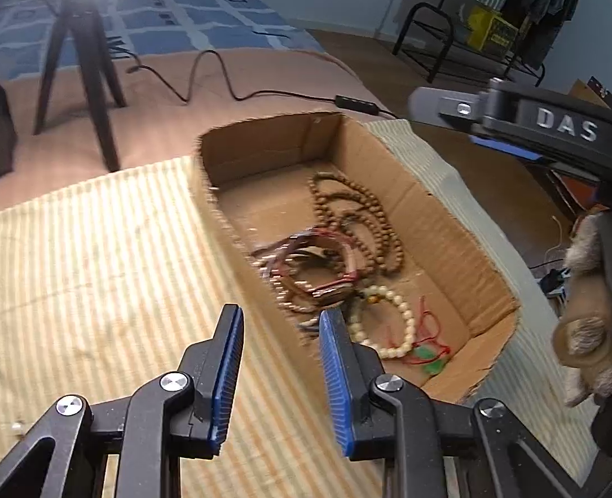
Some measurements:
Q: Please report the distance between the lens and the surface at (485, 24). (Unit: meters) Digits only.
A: 1.515
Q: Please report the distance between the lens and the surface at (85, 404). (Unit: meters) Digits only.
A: 0.062
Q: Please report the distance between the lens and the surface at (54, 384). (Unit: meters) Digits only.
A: 0.167
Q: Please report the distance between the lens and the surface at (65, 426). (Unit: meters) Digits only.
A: 0.054
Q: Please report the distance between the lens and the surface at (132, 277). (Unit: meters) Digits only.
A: 0.231
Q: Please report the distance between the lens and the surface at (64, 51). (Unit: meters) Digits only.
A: 0.408
